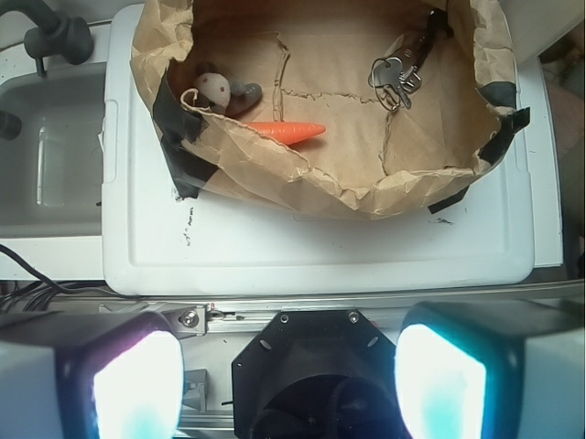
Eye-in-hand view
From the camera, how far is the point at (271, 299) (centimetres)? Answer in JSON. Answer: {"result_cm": 27.5}
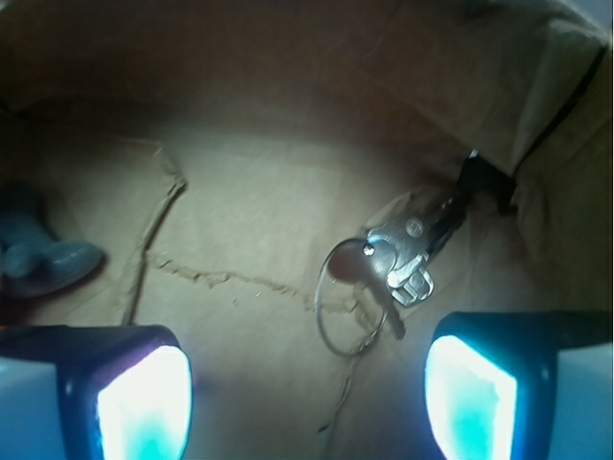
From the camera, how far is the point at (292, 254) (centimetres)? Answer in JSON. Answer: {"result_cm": 15.3}
